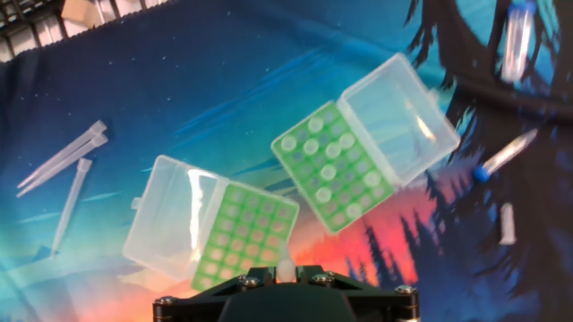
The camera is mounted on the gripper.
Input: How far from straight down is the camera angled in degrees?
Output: 0
